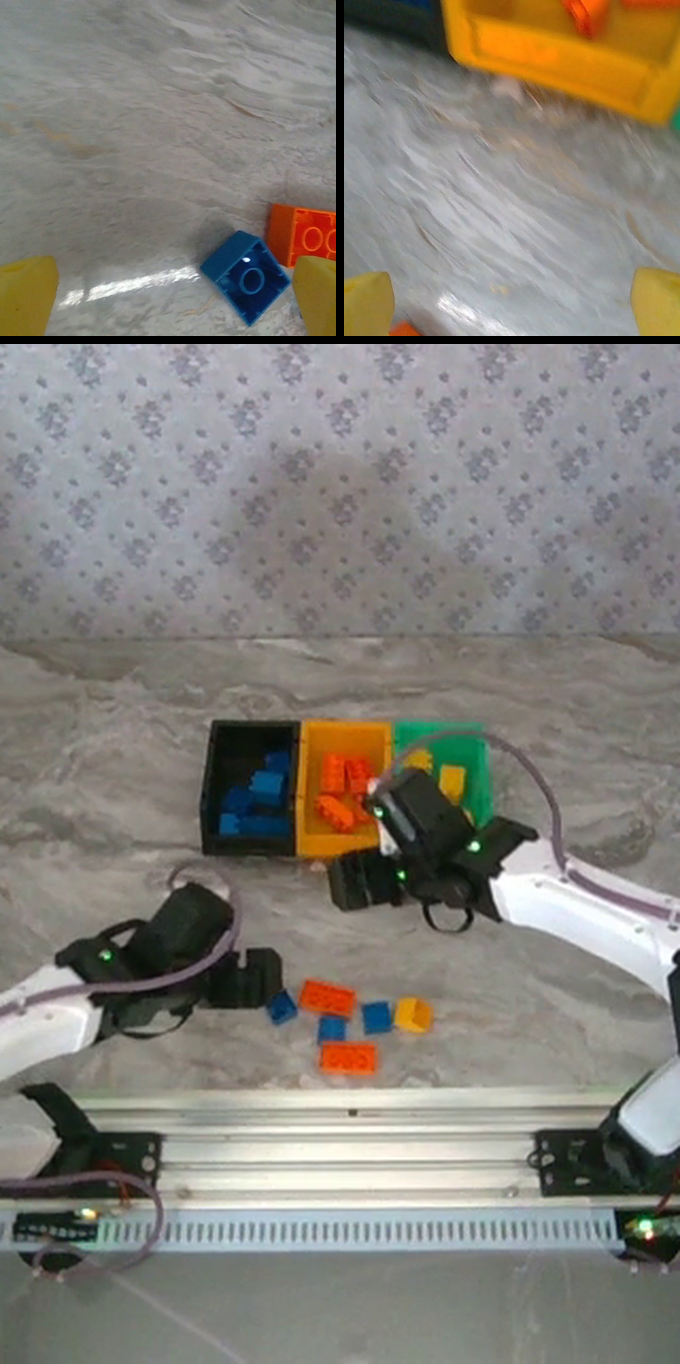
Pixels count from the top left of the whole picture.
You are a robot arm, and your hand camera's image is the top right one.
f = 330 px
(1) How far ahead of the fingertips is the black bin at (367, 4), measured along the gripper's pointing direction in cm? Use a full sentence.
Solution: Ignoring sideways offset, the black bin at (367, 4) is ahead of the fingertips along the gripper's pointing direction by 14.7 cm.
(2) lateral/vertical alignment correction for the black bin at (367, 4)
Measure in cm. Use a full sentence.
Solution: The alignment correction needed for the black bin at (367, 4) in the tool frame is 8.6 cm left and 7.6 cm up.
